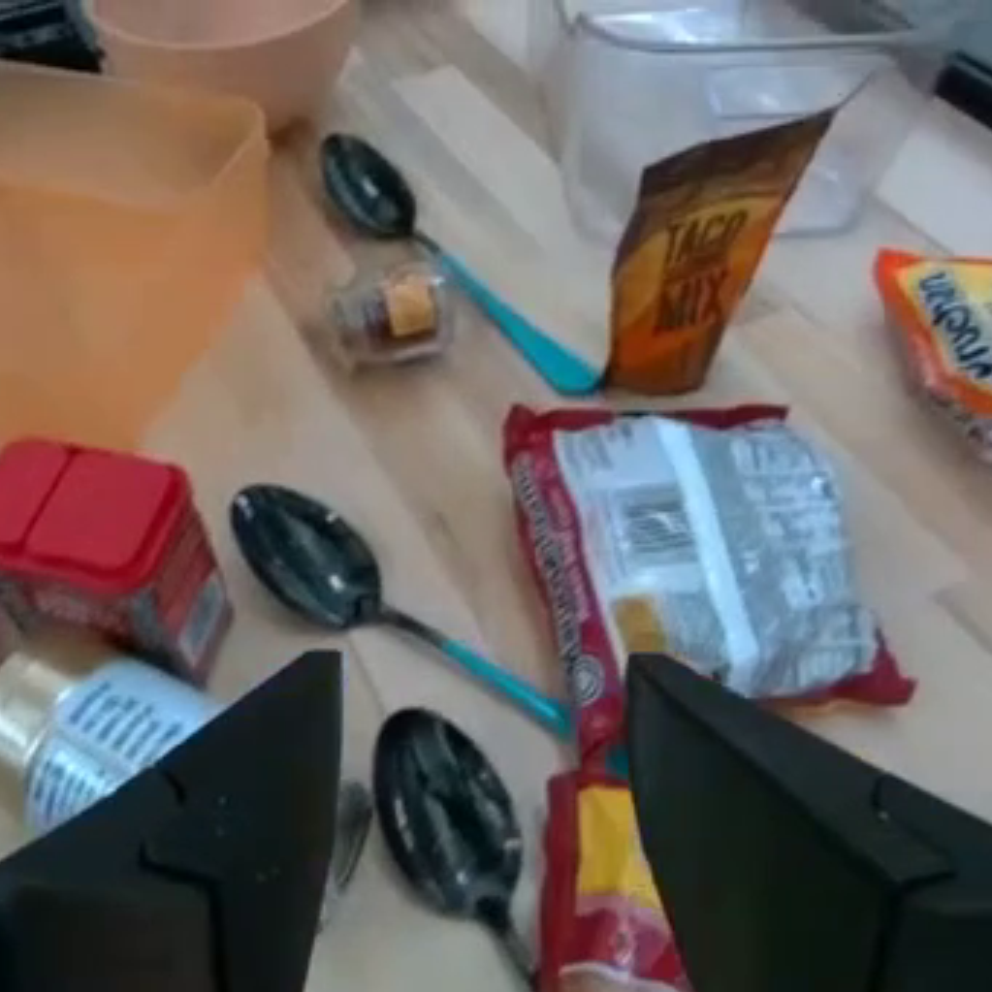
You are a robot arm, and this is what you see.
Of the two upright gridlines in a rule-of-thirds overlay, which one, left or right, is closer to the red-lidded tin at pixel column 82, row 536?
Left
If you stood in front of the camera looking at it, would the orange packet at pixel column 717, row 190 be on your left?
Yes
